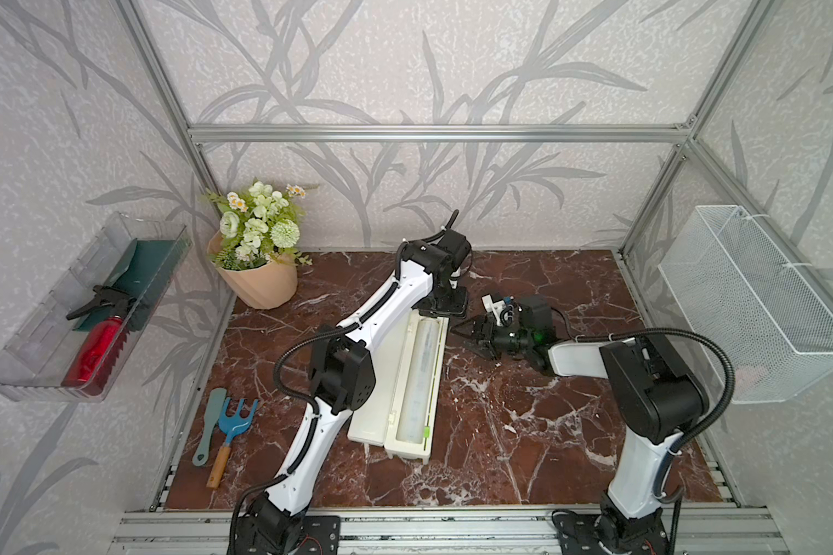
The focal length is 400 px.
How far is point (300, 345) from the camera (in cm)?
54.4
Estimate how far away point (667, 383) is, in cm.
53.7
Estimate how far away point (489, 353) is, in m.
0.885
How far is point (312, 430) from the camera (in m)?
0.630
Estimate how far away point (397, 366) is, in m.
0.894
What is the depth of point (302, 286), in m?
1.151
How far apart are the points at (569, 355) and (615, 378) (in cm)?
16.1
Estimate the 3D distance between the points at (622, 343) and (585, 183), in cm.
65.9
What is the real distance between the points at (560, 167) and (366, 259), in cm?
59.9
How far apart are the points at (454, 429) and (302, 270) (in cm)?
63.4
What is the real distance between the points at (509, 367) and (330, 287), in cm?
53.4
